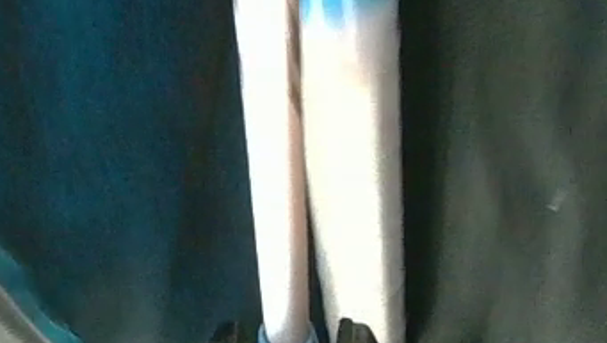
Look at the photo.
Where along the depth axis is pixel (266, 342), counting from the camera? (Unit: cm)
12.1 centimetres.
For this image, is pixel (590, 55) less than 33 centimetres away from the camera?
Yes.
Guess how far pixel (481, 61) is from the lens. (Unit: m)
0.173 metres.
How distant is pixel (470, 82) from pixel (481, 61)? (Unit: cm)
0.9 centimetres.
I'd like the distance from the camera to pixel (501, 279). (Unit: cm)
19.4 centimetres.
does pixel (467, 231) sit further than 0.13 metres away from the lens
Yes.
